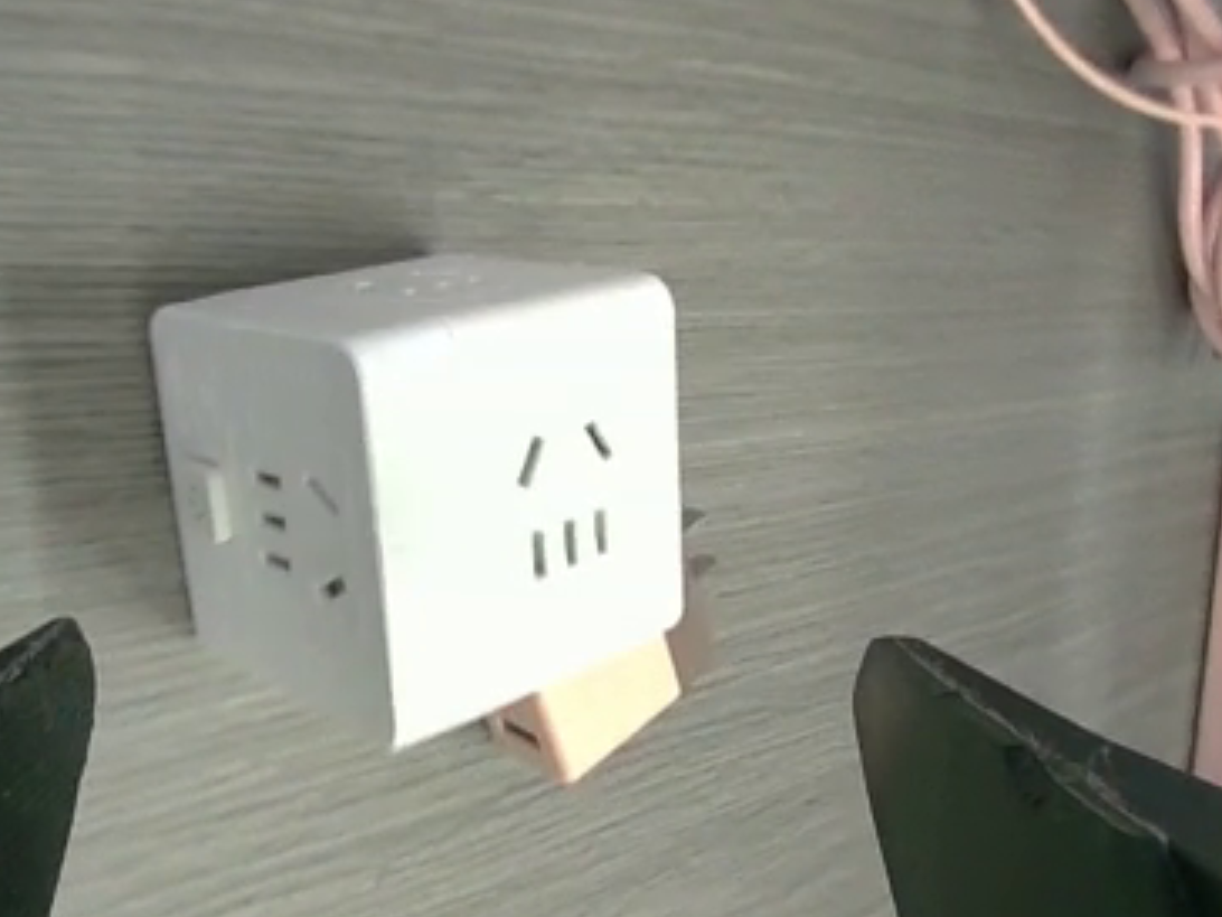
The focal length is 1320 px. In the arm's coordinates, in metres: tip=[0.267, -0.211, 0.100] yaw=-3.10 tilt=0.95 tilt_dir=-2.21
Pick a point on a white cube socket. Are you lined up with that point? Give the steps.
White cube socket: at (421, 448)
Spot straight below the gripper: (132, 531)
Error right in the picture ≈ 0.013 m
Error up in the picture ≈ 0.019 m
Picture right, in the arm's axes = (cos(yaw), sin(yaw)) = (cos(-3.10), sin(-3.10)) = (-0.999, -0.042)
Picture up, in the arm's axes = (-sin(yaw), cos(yaw)) = (0.042, -0.999)
Move = error right × picture right + error up × picture up = 0.013 × (-0.999, -0.042) + 0.019 × (0.042, -0.999) = (-0.012, -0.020) m
New position = tip + move = (0.267, -0.211) + (-0.012, -0.020) = (0.255, -0.231) m
Length of the move = √((-0.012)² + (-0.020)²) = 0.023 m
Lined up (within 0.02 m)? 0.023 ≥ 0.02, so no
